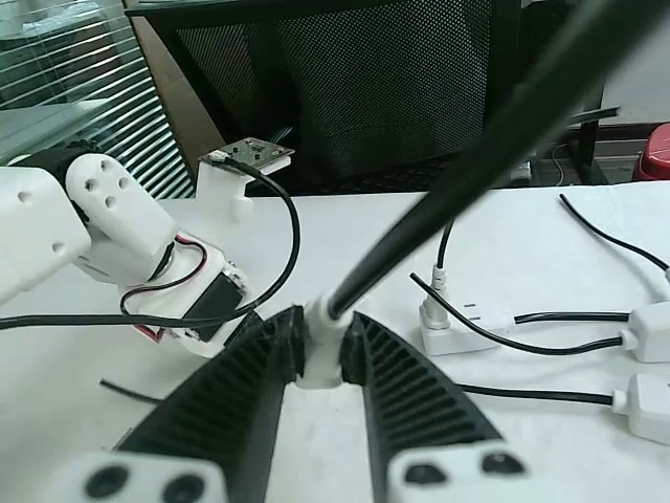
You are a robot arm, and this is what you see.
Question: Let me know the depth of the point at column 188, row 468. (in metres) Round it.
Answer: Approx. 0.07 metres

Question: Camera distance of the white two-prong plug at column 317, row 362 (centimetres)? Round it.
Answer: Approx. 13 centimetres

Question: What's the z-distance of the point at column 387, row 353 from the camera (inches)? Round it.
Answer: Approx. 4 inches

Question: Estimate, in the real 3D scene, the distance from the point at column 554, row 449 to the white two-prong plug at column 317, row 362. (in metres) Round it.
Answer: Approx. 0.17 metres

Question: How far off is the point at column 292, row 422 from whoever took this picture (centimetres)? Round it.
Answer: Approx. 27 centimetres

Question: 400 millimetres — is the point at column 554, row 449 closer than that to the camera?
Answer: Yes

